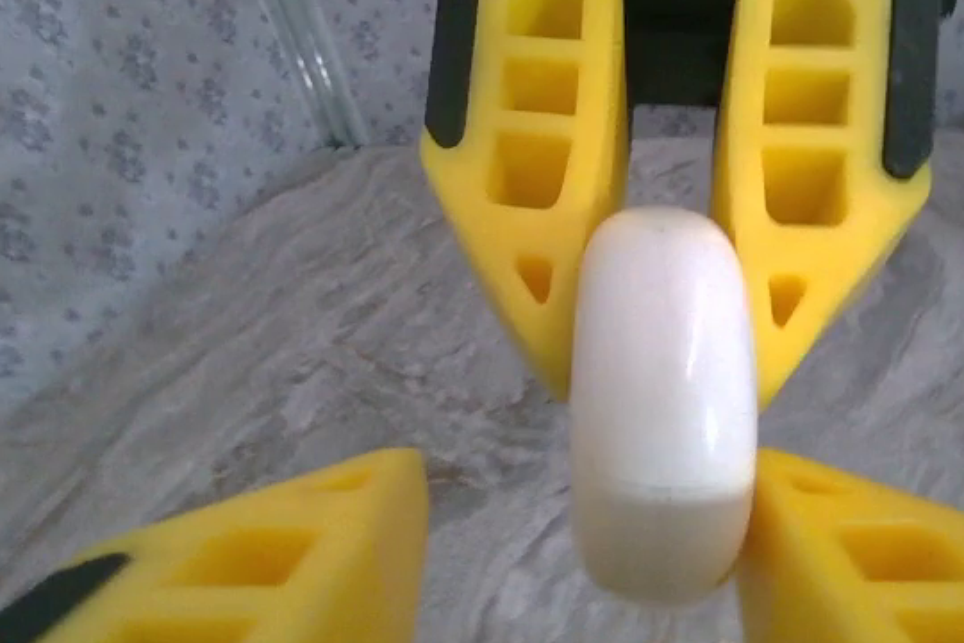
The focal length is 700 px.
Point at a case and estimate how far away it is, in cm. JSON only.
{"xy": [663, 402], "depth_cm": 7.1}
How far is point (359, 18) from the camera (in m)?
0.788
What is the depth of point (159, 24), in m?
0.650
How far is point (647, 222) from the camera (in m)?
0.081
